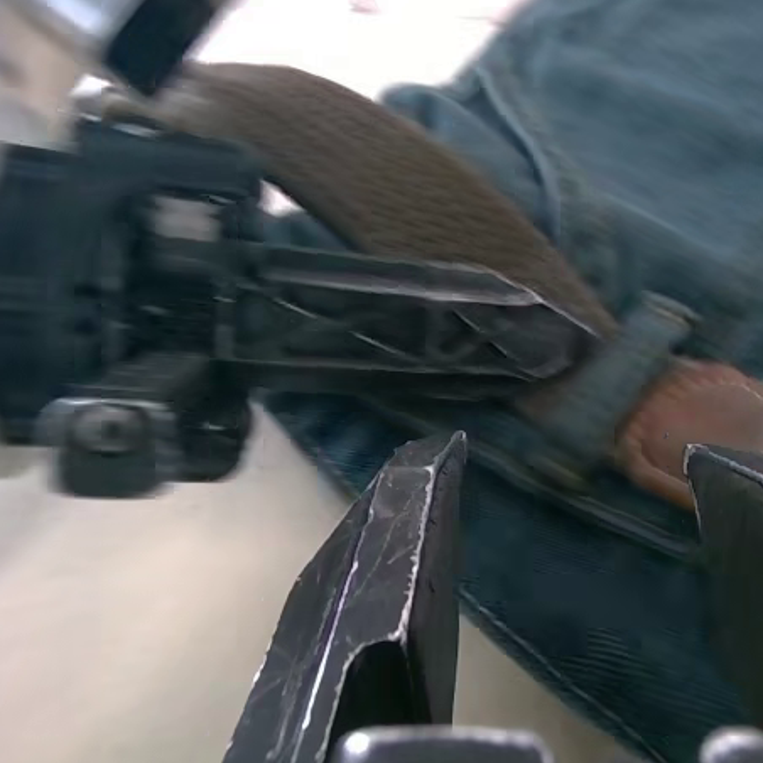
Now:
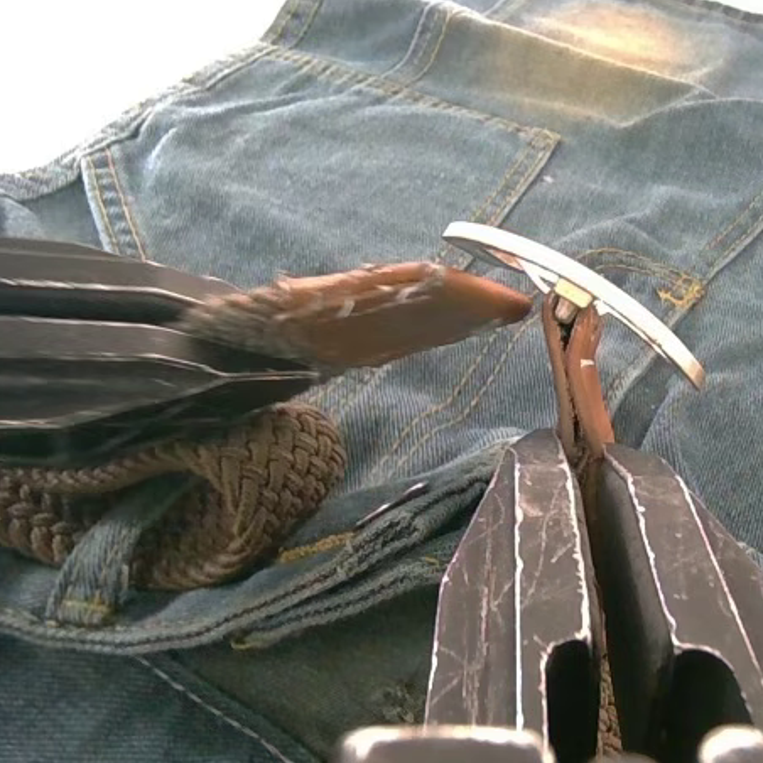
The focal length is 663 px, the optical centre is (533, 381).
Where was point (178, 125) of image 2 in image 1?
[557, 26]
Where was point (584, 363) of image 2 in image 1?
moved
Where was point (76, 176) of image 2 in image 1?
[479, 86]
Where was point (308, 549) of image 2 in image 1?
moved
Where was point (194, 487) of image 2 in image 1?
moved
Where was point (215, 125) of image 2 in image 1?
[591, 20]
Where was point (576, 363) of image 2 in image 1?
moved
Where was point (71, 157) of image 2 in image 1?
[470, 71]
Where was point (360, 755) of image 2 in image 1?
on the gripper
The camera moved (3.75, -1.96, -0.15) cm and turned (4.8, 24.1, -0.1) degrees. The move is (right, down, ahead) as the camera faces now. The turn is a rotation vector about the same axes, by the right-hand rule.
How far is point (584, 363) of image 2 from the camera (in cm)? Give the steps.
Same point in image 1: it moved, so can't triangulate
Depth ≈ 10.5 cm
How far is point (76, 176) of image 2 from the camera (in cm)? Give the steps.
Same point in image 1: (479, 86)
Lens distortion: too large to triangulate
Depth ≈ 22.4 cm
